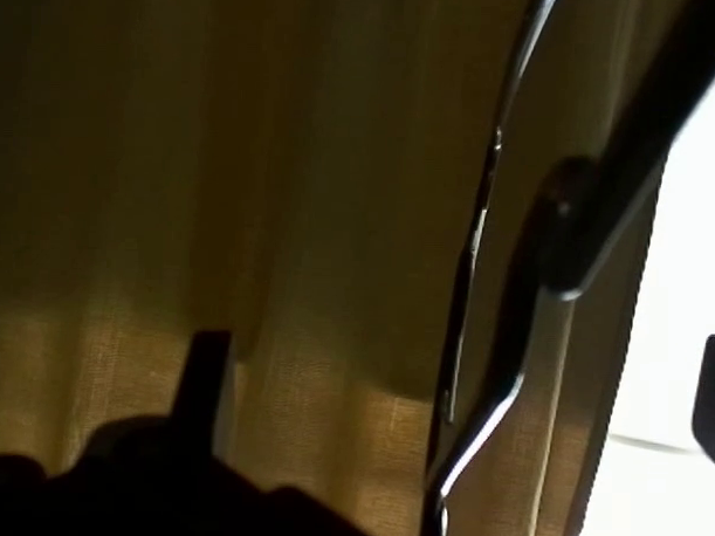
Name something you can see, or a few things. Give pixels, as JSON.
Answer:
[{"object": "black clothes hanger", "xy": [603, 200]}]

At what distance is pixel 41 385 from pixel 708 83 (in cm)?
104.7

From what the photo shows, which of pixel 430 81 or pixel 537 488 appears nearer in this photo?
pixel 537 488

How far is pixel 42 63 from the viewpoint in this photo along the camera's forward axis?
1080mm

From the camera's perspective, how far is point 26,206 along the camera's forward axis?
3.463 feet

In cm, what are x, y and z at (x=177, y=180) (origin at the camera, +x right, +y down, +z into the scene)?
(-22.2, -10.7, 103.8)

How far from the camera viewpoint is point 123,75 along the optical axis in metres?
1.066

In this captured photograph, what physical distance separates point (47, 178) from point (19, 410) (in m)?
0.290

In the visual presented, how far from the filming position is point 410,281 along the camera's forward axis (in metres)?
0.997

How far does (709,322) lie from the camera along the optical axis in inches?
41.46

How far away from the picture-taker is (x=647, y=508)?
1.036 metres

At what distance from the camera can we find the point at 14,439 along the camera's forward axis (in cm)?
103.2

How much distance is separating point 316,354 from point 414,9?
43.1 cm

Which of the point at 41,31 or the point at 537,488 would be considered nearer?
the point at 537,488

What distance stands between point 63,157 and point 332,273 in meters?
0.375

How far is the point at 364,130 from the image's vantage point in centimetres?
102.4

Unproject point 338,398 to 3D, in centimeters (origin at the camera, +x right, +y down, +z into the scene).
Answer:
(-2.3, 15.0, 98.7)
